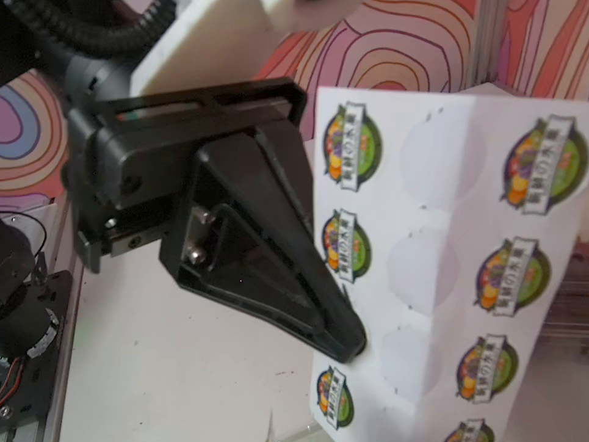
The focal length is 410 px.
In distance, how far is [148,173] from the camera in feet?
0.426

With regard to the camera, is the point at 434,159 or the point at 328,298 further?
the point at 328,298

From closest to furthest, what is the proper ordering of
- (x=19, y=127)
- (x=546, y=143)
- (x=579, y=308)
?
(x=546, y=143) → (x=579, y=308) → (x=19, y=127)

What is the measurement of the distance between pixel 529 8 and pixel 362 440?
2.441 ft

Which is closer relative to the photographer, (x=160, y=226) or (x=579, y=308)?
(x=160, y=226)

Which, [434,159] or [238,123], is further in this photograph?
[238,123]

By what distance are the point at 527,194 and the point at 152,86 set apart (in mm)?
118

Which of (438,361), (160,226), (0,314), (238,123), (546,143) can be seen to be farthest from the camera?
(0,314)

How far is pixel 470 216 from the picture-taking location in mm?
106

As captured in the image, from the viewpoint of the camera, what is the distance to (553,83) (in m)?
0.668

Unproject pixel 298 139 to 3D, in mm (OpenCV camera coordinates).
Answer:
(1, -29, 162)

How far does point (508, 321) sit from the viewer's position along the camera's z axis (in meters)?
0.117

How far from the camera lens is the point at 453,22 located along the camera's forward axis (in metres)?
0.740

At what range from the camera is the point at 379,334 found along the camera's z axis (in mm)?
132

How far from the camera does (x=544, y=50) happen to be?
26.55 inches

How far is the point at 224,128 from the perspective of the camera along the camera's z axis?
145mm

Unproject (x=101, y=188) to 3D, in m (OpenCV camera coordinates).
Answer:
(-0.062, -0.009, 0.130)

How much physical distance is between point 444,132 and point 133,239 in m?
0.127

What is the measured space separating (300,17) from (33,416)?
42.3 centimetres

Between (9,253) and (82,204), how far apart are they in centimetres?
30.9

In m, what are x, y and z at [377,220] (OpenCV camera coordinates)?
(0.024, 0.000, 0.120)

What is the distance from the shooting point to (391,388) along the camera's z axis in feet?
0.437

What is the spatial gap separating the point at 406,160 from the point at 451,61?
758mm
